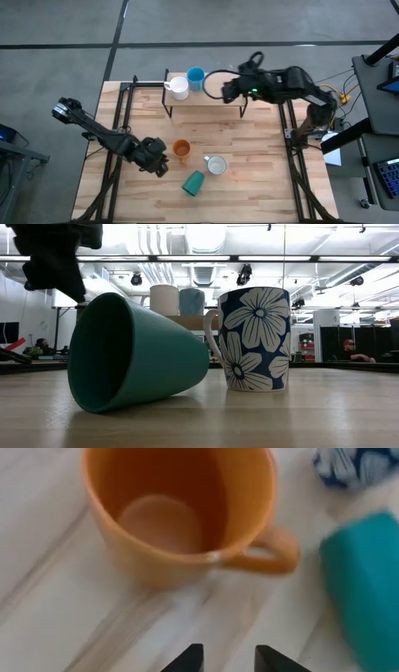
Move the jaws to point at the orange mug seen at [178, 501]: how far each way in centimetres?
left by 2.7, up by 4.5

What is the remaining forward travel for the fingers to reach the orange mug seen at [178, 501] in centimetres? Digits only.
14.2

